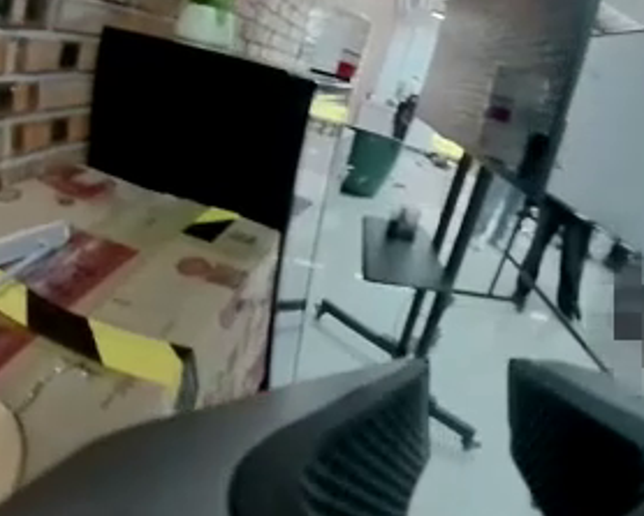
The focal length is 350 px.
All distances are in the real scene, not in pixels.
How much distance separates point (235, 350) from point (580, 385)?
0.447 m

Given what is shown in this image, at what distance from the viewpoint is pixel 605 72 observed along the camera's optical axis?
3.438 ft

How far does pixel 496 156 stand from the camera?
47.8cm

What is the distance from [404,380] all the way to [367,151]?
3126mm

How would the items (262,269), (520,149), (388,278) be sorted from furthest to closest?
(388,278), (262,269), (520,149)

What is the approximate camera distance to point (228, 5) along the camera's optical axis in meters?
0.654

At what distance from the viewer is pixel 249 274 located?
18.09 inches

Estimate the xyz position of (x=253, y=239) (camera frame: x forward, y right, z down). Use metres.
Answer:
(0.525, -0.097, -0.025)

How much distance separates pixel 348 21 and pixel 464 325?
61.86 inches

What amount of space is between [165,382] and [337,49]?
116.6 centimetres

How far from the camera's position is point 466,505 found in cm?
92.7

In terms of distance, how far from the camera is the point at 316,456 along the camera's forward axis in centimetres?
7.0

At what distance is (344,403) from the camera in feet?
0.279

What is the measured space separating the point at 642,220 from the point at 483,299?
50.64 inches

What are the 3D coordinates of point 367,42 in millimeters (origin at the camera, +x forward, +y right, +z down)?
(1130, 117, -774)

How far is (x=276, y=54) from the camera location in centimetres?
129.0

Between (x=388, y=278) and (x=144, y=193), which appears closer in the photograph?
(x=144, y=193)

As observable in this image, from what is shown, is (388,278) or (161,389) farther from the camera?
(388,278)

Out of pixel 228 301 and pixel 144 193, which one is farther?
pixel 144 193

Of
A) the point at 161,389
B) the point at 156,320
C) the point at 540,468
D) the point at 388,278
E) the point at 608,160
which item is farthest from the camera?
the point at 608,160

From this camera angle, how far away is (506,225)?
256.2 centimetres

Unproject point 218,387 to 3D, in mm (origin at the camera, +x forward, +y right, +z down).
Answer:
(431, -124, 151)

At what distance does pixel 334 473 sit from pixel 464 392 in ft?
4.953
